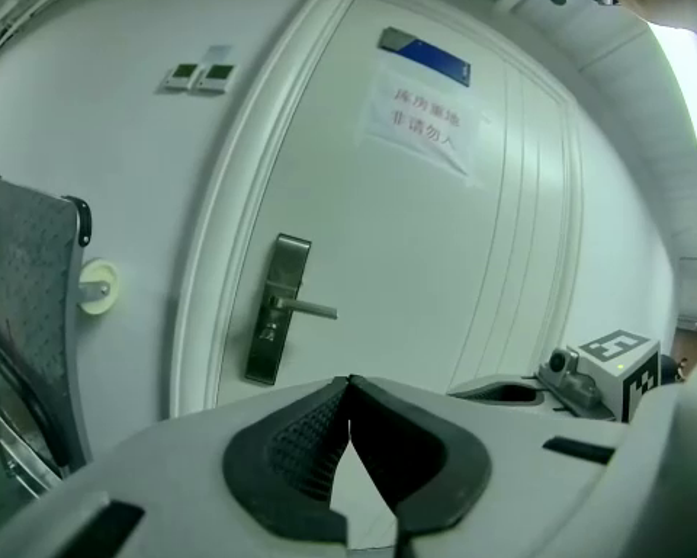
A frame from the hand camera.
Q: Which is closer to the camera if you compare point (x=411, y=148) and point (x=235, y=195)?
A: Point (x=235, y=195) is closer.
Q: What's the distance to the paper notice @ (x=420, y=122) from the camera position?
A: Depth: 18.3 inches.
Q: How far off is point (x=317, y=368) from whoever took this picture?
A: Around 18.9 inches.
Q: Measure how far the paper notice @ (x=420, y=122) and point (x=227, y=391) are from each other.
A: 31.9 inches
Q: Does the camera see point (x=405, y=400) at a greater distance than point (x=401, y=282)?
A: No
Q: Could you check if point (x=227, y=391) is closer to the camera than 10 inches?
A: No
